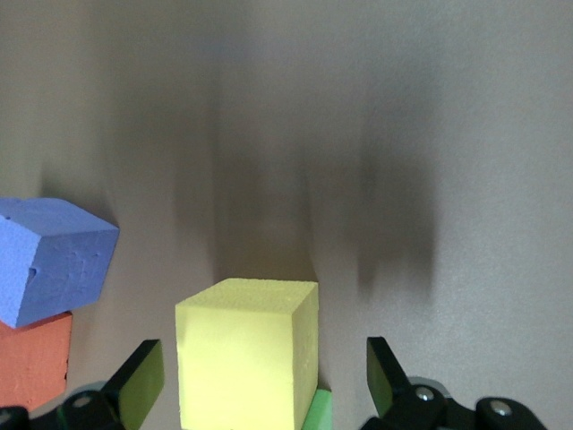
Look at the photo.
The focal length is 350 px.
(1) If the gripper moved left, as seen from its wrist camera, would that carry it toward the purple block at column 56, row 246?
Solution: yes
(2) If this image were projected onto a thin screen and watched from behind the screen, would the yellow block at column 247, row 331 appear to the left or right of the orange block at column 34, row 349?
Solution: left
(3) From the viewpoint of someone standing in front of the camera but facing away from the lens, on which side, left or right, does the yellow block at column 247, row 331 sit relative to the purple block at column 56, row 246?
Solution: right
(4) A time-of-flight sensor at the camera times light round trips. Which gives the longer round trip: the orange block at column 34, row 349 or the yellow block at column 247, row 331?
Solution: the orange block
